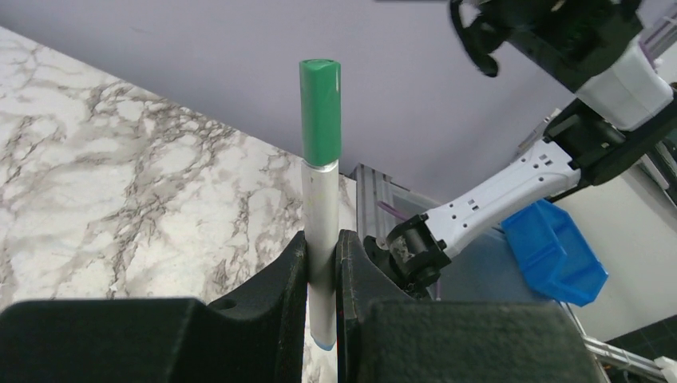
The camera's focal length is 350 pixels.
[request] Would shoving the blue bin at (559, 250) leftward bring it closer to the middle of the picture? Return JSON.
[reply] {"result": "yes"}
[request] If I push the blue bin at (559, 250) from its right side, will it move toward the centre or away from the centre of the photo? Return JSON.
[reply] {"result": "toward the centre"}
